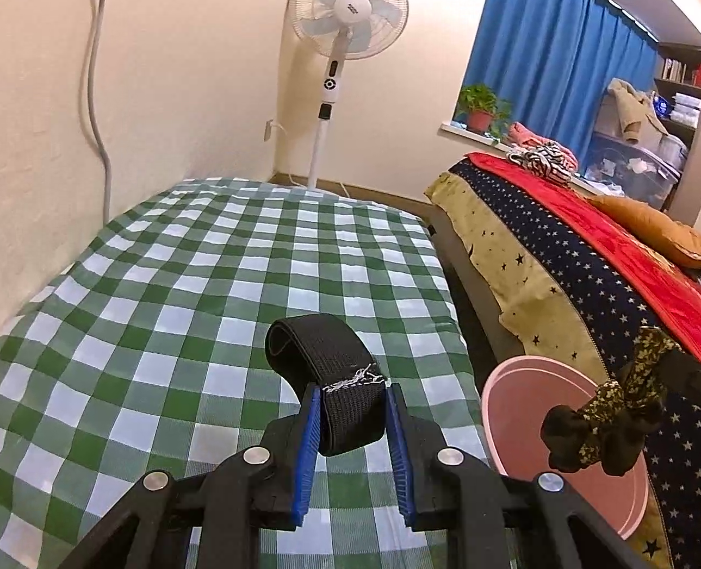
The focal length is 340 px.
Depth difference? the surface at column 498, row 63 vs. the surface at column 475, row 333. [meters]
Approx. 0.80 m
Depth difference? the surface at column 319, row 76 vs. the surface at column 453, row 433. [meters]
Approx. 1.11 m
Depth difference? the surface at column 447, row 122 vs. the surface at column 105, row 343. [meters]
Approx. 1.24 m
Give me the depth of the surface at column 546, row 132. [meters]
Approx. 1.96 m
